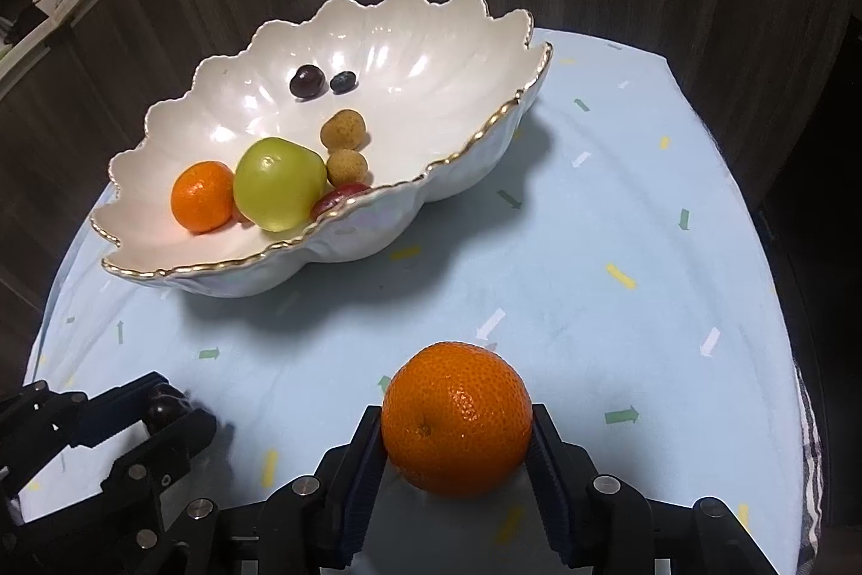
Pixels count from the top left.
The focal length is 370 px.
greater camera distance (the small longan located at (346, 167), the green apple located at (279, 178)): small longan
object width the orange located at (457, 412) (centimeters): 4.3
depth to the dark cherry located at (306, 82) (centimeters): 23.4
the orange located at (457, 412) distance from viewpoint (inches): 3.7
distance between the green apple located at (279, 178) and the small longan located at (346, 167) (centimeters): 3.8
